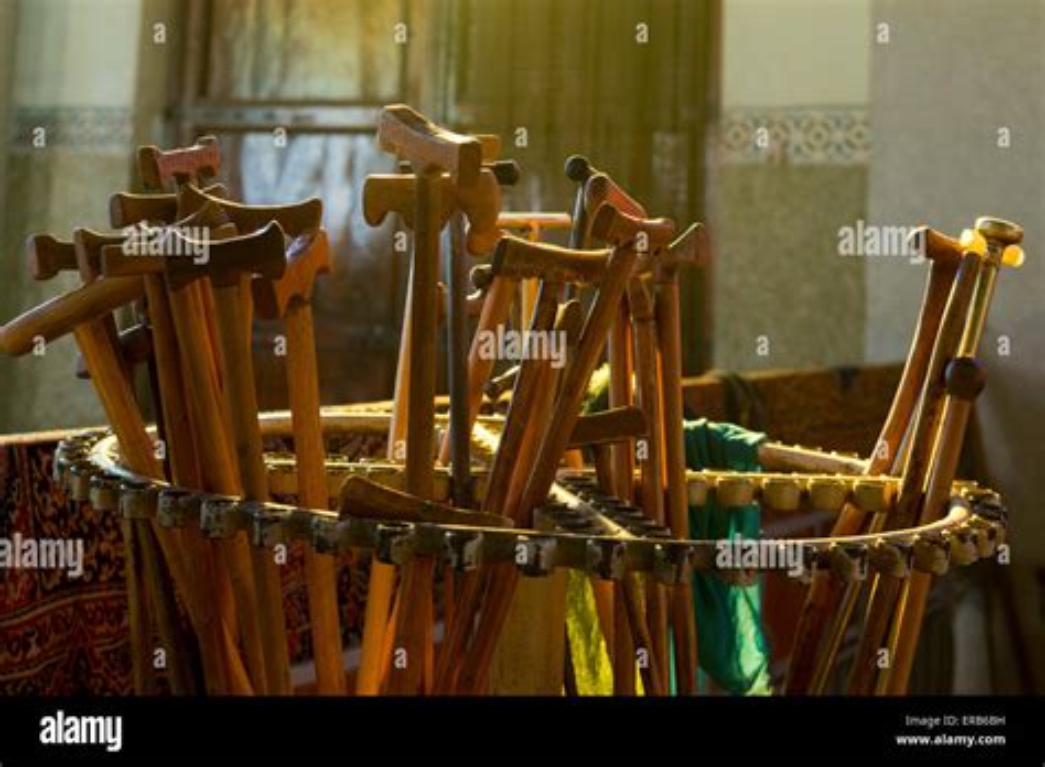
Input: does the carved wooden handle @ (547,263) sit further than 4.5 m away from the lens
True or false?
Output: False
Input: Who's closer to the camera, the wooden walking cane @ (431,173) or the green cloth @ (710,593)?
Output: The wooden walking cane
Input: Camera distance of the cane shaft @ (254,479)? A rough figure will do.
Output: 2.3 m
